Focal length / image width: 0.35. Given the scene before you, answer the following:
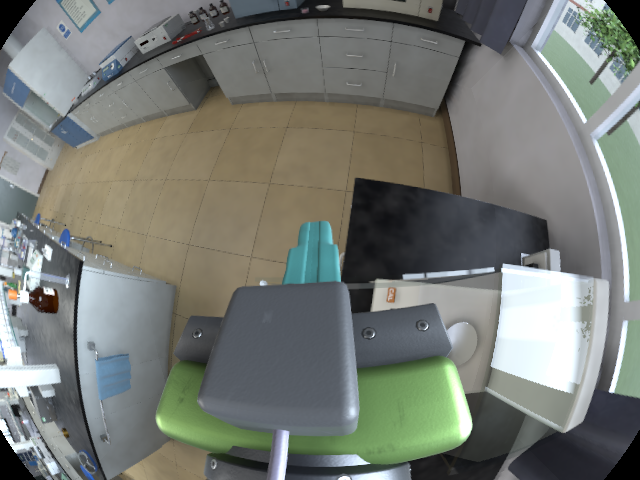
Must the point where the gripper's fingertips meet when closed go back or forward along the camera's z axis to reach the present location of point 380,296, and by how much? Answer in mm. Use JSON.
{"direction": "forward", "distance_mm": 273}

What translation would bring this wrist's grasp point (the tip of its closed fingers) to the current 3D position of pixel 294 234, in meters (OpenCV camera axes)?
(-0.156, -0.033, 1.224)

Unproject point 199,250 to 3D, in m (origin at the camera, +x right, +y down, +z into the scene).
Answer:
(-0.848, 0.074, 1.421)

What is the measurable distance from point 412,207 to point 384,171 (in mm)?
1027

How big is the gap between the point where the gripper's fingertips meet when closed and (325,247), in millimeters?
37

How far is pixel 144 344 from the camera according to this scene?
1.024 meters

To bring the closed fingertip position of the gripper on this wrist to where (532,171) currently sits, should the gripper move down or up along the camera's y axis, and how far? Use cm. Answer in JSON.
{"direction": "up", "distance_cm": 26.4}

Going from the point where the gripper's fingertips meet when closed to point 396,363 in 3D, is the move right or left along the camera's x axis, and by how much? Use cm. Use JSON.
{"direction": "right", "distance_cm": 2.4}

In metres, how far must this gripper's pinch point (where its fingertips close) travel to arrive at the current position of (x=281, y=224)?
1.276

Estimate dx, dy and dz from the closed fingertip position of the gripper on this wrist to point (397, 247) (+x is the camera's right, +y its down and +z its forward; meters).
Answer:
(0.178, 0.018, 0.330)

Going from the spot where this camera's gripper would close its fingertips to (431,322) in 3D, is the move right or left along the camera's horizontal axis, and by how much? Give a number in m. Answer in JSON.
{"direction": "right", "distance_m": 0.038}

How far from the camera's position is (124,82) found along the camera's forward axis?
1.232 meters

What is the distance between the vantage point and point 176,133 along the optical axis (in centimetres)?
177.1

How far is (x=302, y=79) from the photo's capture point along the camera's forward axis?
1412 millimetres

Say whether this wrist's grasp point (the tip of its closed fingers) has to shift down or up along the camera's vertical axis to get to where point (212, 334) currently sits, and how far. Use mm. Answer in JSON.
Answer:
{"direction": "down", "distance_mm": 35}

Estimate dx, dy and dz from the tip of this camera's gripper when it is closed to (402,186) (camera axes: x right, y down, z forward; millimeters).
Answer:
(208, -133, 366)

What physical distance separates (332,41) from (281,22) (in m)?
0.356

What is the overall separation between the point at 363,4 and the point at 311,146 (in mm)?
1101

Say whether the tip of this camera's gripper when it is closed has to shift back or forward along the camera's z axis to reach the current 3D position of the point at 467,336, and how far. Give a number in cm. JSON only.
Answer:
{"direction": "forward", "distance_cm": 18.5}

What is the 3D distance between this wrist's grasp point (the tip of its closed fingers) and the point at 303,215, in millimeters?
1263
